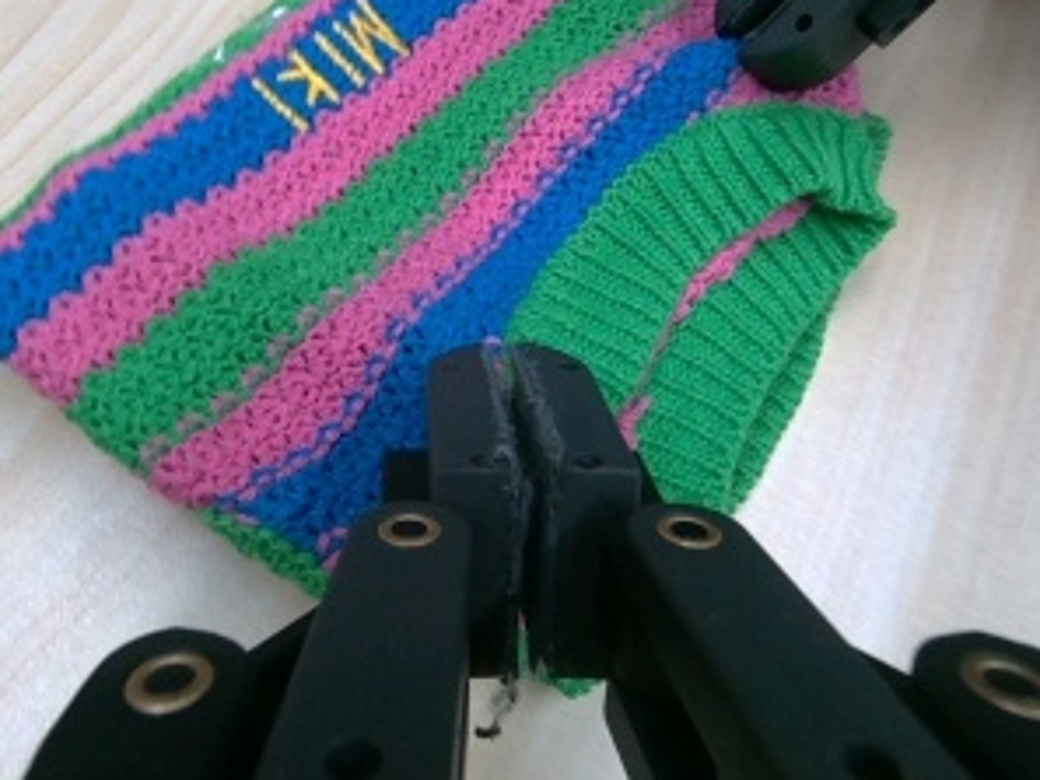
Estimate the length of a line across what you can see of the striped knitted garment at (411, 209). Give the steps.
Actual span ~ 12.3 cm
Edges: (220, 55), (752, 483)
Span in pixels = sqrt((752 - 220)**2 + (483 - 55)**2) = 683 px
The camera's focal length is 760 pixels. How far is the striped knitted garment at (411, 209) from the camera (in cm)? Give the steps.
Distance = focal length * actual span / span in pixels = 760 * 12.3 / 683 = 13.7 cm
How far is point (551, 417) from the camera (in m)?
0.085
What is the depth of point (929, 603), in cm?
13.8
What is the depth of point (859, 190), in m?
0.145
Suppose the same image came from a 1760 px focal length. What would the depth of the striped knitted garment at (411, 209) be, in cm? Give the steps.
Distance = focal length * actual span / span in pixels = 1760 * 12.3 / 683 = 31.7 cm
